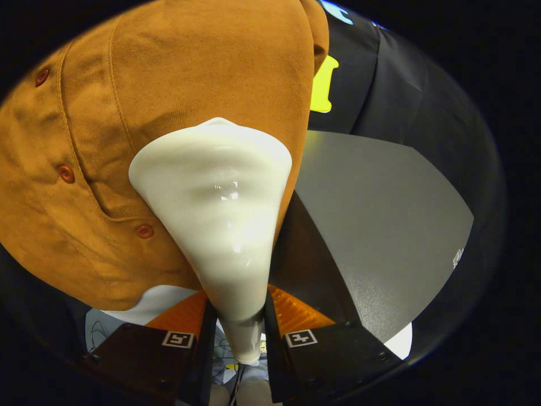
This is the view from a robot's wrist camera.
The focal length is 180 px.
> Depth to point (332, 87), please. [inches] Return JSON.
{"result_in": 23.3}
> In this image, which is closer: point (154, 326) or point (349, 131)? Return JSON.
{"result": "point (154, 326)"}
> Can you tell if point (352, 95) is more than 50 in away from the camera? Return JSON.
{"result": false}
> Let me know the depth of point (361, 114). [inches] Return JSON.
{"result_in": 31.0}
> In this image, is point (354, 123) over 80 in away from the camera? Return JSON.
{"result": false}
